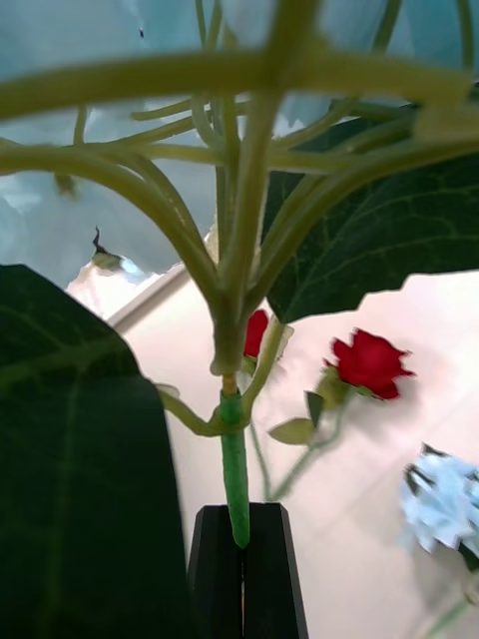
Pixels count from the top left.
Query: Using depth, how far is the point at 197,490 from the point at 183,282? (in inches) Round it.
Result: 15 inches
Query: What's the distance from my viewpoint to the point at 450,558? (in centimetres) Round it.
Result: 34 centimetres
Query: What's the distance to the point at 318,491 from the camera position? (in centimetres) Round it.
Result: 42 centimetres
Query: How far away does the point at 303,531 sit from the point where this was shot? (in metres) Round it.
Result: 0.40 metres
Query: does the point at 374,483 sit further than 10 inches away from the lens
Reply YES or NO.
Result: YES
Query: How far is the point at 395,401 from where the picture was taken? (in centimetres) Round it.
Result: 44 centimetres
